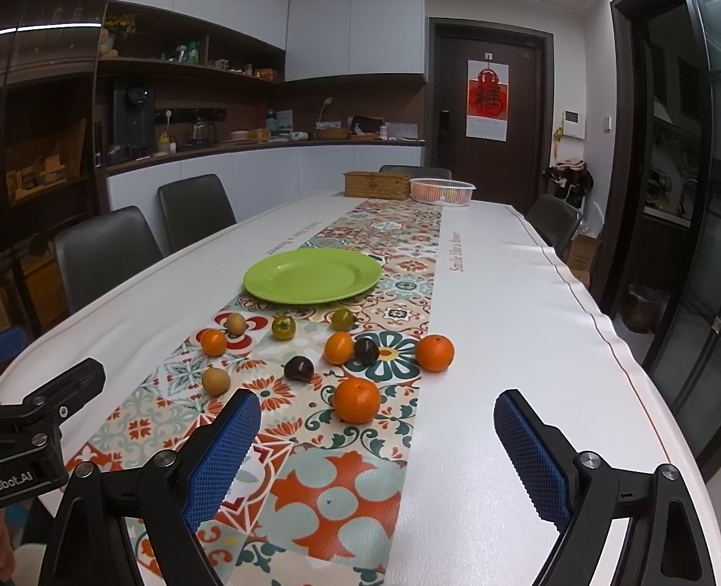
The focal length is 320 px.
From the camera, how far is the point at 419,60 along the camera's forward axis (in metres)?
1.69

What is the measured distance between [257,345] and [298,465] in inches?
6.91

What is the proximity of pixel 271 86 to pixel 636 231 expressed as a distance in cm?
274.6

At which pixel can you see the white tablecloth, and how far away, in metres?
(504, 358), 0.334 metres

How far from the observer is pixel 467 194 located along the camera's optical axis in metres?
1.13

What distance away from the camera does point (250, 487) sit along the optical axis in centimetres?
19.6

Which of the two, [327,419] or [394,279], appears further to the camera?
[394,279]

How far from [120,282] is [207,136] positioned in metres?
1.24

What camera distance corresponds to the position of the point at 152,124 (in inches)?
48.88

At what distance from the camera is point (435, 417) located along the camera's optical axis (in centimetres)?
26.2

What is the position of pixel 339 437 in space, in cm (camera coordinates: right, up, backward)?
(-1.9, -11.8, -24.6)

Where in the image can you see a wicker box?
(377,184)

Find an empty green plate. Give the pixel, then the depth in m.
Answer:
(313, 274), 0.532 m

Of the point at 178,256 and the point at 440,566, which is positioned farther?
the point at 178,256

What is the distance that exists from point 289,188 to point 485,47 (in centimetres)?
193.1

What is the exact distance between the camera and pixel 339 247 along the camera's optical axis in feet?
2.23

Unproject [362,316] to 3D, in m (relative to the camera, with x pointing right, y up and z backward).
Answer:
(0.002, -0.030, -0.420)

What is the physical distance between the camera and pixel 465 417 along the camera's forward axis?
0.26 m

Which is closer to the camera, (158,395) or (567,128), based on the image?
(158,395)

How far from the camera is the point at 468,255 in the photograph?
644 millimetres
